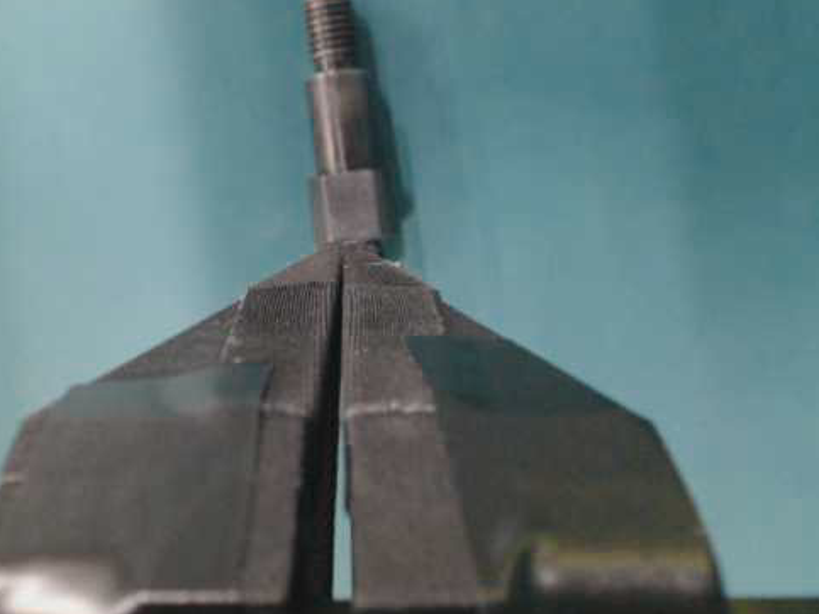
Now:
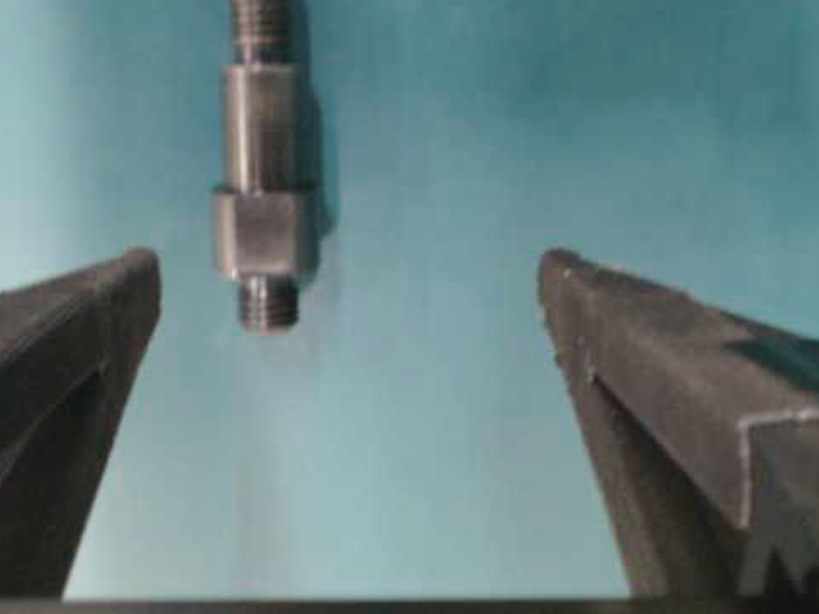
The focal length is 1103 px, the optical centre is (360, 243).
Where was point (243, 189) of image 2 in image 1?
[331, 170]
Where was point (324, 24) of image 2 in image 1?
[384, 34]
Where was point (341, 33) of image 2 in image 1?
[399, 39]
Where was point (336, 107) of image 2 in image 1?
[402, 100]
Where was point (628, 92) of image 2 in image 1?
[648, 59]
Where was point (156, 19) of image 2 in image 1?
[251, 46]
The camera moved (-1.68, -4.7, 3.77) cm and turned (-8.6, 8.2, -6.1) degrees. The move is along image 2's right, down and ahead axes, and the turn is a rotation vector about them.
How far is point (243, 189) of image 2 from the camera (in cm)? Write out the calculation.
Same point in image 1: (331, 170)
Lens distortion: small
Corrected for the turn = (331, 170) rotated by (8.6, -8.2, 6.1) degrees = (186, -13)
Disparity in y = -13 − 189 = -202 px
Pixels from centre = -13 − 243 = -256 px
Depth = (focal length × move down − pixels from centre × move ahead) ÷ disparity = (1103 × (-4.7) − (-256) × 3.77) ÷ (-202) = (-5184.1 − (-965.12)) ÷ (-202) = -4218.98 ÷ (-202) = 20.9 cm
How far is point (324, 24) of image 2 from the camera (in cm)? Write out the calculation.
Same point in image 1: (384, 34)
Lens distortion: small
Corrected for the turn = (384, 34) rotated by (8.6, -8.2, 6.1) degrees = (256, -150)
Disparity in y = -150 − 24 = -174 px
Pixels from centre = -150 − 243 = -393 px
Depth = (focal length × move down − pixels from centre × move ahead) ÷ disparity = (1103 × (-4.7) − (-393) × 3.77) ÷ (-174) = (-5184.1 − (-1481.61)) ÷ (-174) = -3702.49 ÷ (-174) = 21.3 cm
